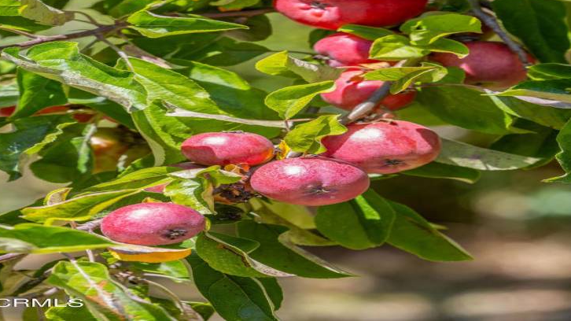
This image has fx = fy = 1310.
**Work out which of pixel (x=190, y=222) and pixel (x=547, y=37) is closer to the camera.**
That's pixel (x=190, y=222).

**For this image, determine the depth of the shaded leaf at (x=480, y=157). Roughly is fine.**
Looks like 27 in.

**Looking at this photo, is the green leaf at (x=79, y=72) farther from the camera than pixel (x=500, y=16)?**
Nope.

